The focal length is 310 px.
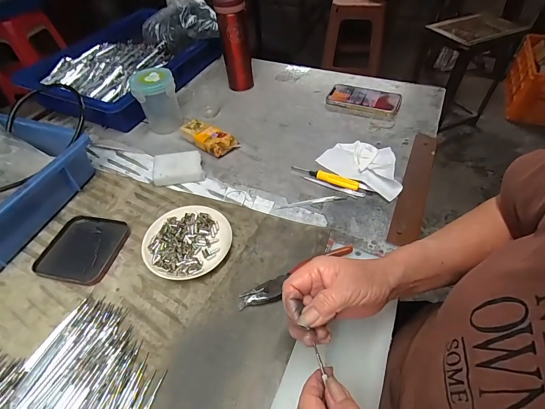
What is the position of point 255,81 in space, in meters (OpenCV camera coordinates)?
(-0.040, -0.285, 0.721)

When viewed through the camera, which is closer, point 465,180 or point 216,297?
point 216,297

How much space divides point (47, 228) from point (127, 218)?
118 millimetres

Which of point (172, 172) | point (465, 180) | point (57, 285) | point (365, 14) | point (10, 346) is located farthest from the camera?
point (365, 14)

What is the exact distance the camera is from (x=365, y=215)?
1.502 ft

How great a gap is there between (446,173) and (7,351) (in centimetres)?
149.3

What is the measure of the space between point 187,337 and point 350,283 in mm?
204

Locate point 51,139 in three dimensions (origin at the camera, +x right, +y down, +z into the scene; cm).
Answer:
(-37.4, -10.9, 52.3)

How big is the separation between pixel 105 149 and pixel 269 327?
45.8cm

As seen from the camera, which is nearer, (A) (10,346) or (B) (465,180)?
(A) (10,346)

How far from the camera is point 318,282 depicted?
286mm

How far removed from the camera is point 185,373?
33.2cm

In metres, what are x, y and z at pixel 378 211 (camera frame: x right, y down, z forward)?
(0.157, 0.010, 0.460)

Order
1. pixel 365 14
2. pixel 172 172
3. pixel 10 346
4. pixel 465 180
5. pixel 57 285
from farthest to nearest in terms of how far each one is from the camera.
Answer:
1. pixel 365 14
2. pixel 465 180
3. pixel 172 172
4. pixel 57 285
5. pixel 10 346

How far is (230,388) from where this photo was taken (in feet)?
1.050

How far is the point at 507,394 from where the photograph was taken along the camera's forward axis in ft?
0.616

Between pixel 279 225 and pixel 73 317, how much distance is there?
0.924ft

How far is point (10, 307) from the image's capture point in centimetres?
39.0

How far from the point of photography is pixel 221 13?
23.21 inches

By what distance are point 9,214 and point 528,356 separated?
1.809ft

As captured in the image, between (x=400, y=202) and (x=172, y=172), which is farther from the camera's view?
(x=172, y=172)

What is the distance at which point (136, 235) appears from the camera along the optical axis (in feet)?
1.497

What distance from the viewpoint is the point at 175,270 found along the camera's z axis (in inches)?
15.71
